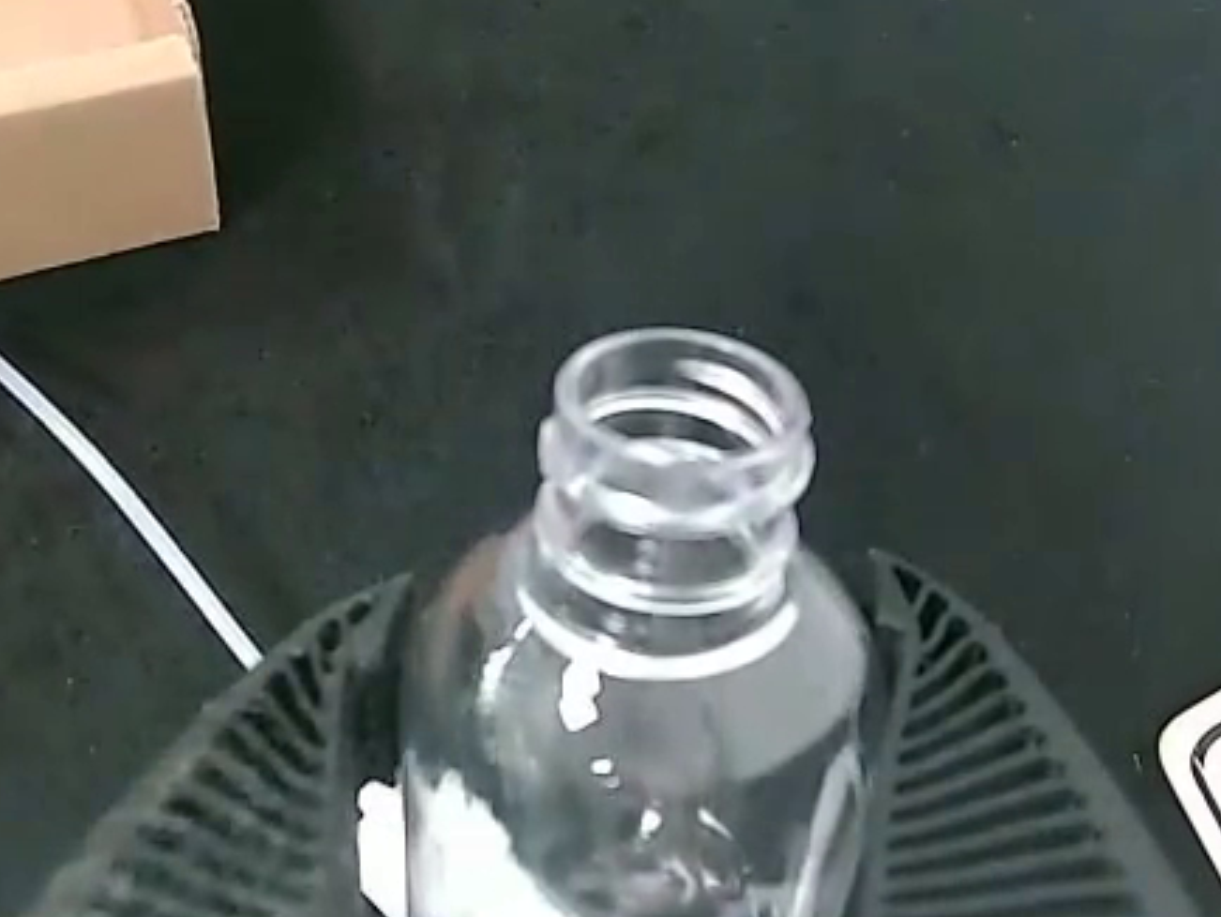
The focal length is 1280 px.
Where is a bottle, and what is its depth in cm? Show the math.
Location: (640, 670)
Edge pixels: (406, 732), (856, 732)
Apparent size = 856 - 406 = 450 px
Real size ≈ 4.0 cm
Depth = focal length × real size / apparent size = 1280 × 4.0 / 450 = 11.4 cm
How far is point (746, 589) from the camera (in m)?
0.106
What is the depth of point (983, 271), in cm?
26.1
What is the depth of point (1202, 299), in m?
0.271
